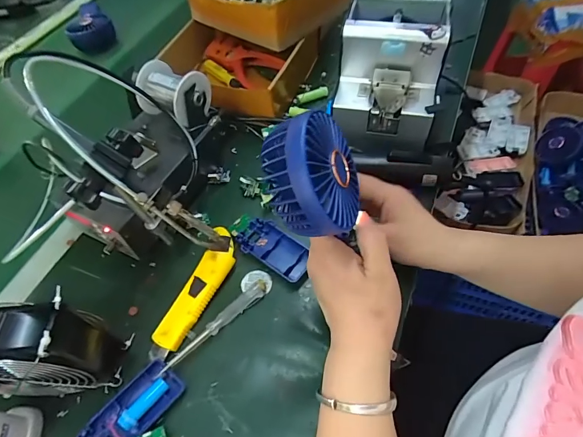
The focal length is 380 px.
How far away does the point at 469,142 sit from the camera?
94.3cm

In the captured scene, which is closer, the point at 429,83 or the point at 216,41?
the point at 429,83

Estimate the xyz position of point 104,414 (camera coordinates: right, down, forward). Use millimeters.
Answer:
(-173, 181, 347)

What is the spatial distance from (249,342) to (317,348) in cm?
7.0

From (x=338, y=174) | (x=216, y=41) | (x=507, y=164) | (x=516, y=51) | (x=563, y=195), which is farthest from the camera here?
(x=516, y=51)

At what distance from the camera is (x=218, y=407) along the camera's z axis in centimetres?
35.7

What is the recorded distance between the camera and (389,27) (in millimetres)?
435

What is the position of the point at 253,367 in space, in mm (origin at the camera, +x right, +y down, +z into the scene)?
(-38, 147, 371)

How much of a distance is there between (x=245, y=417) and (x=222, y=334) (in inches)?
3.16

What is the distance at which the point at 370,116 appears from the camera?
46.6 cm

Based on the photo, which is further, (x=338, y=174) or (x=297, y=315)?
(x=297, y=315)

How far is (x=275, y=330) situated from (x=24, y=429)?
244mm

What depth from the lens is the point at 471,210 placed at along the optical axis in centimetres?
78.9

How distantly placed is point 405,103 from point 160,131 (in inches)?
12.00

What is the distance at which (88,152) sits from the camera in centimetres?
29.5

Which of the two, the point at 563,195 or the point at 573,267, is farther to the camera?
the point at 563,195

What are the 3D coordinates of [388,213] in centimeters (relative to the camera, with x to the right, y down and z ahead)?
(9.8, -0.5, 37.8)

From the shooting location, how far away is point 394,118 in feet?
1.505

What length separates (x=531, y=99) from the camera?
0.945m

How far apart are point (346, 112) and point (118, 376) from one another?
1.280ft

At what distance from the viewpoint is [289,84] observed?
611 millimetres

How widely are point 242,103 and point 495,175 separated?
23.66 inches

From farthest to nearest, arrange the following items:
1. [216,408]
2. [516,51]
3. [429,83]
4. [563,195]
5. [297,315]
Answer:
[516,51] > [563,195] > [429,83] > [297,315] > [216,408]
